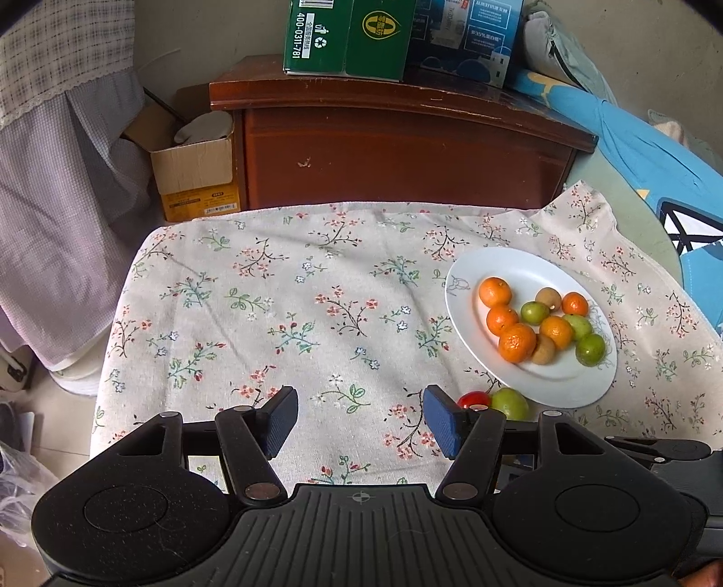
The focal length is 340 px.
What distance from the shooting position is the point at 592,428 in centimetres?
23.4

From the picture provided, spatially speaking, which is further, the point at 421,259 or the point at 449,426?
the point at 421,259

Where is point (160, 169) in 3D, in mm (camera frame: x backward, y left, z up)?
(-389, 291, 204)

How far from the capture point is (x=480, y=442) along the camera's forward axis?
80mm

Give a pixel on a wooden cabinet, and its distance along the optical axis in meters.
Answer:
(398, 153), 0.344 meters

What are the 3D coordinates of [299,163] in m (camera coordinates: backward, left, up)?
(-0.330, 0.067, 0.157)

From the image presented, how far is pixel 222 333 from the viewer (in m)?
0.26

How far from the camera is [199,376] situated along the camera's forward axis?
22.9 centimetres

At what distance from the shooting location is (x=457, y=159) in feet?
1.20

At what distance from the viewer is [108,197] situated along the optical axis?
1.143ft

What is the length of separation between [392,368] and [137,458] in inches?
8.30

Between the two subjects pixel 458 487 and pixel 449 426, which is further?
pixel 449 426

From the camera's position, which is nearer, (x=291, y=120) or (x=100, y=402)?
(x=100, y=402)

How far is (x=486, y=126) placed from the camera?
331 millimetres

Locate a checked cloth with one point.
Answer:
(54,180)

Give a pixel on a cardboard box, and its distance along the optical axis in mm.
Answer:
(194, 176), 417 mm

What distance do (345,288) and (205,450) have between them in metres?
0.24

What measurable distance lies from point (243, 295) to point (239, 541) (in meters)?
0.27

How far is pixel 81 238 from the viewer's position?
0.34m

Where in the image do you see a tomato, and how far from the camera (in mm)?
[474,399], 231 mm

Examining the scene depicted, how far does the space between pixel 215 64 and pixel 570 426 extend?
0.78 metres
